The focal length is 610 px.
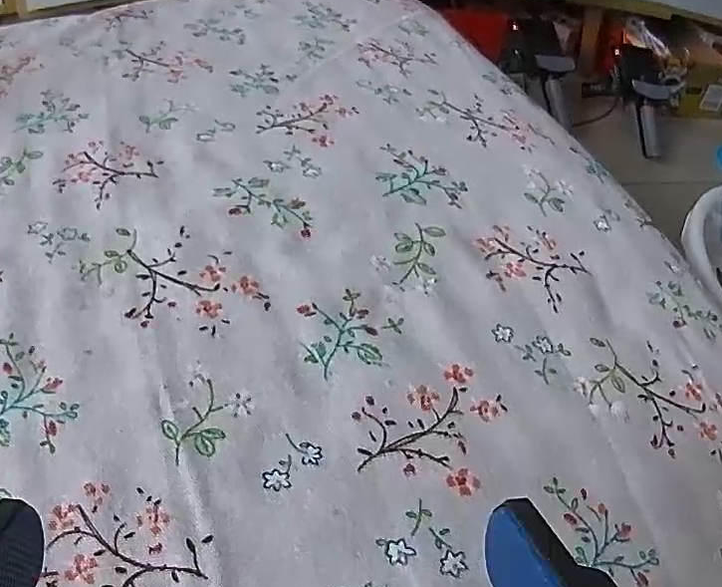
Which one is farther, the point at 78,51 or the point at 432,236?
the point at 78,51

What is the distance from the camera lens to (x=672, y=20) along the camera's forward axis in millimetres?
1139

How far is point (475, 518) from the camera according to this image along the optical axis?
19.2 centimetres

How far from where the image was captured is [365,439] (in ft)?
0.684

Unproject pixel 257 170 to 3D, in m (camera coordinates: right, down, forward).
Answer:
(-0.051, -0.062, 0.301)

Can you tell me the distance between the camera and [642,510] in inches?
7.84

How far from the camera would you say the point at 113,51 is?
374 mm

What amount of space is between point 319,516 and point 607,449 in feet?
0.373

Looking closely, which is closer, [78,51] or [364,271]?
[364,271]

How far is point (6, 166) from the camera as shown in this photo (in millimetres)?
285

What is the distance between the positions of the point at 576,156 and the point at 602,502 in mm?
222

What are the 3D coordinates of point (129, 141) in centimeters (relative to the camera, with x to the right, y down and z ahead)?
(-12.3, -8.5, 30.8)

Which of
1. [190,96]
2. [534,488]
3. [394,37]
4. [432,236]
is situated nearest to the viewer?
[534,488]

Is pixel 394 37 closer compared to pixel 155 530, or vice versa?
pixel 155 530

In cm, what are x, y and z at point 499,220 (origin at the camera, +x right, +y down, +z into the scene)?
(7.0, -3.6, 29.9)

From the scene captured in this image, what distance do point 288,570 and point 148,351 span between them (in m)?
0.099

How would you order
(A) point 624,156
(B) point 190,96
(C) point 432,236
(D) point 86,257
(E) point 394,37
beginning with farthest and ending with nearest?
1. (A) point 624,156
2. (E) point 394,37
3. (B) point 190,96
4. (C) point 432,236
5. (D) point 86,257

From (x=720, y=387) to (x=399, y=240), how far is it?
0.167 meters

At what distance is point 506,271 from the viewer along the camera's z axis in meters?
0.275

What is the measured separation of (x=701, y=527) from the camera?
0.196 m

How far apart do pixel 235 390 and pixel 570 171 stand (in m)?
0.235

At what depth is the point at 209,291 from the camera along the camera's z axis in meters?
0.244

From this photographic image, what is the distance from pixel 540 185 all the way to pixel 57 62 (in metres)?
0.322
